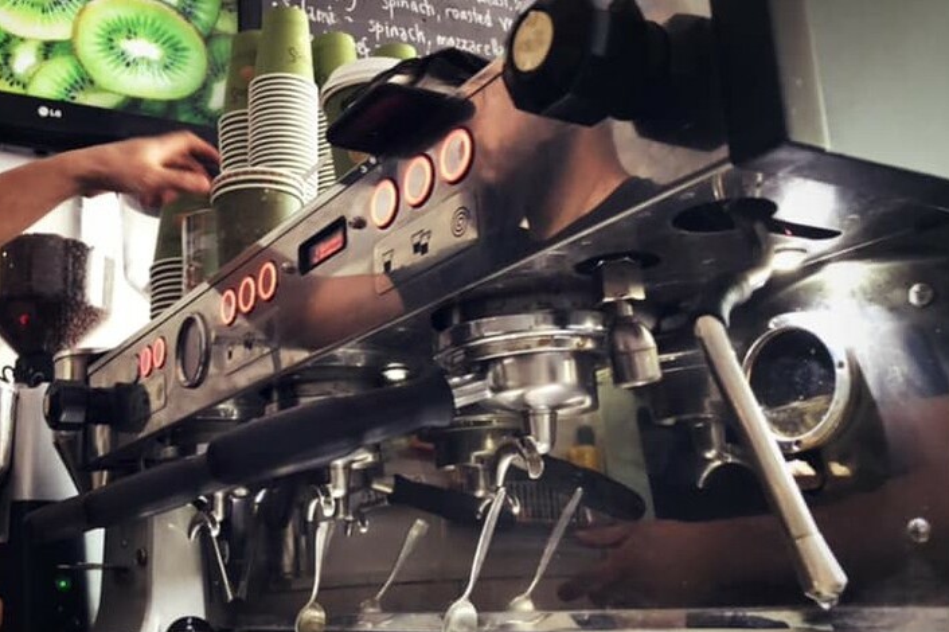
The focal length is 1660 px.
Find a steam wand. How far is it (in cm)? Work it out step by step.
Location: (757, 425)
Edge pixels: (738, 215), (824, 608)
Span in pixels = sqrt((824 - 738)^2 + (608 - 215)^2) = 402 px
True span: about 19.7 cm
Depth = focal length * true span / span in pixels = 1660 * 19.7 / 402 = 81.3 cm
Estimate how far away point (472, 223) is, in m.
0.863
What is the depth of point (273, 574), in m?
1.215
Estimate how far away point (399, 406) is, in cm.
91.8
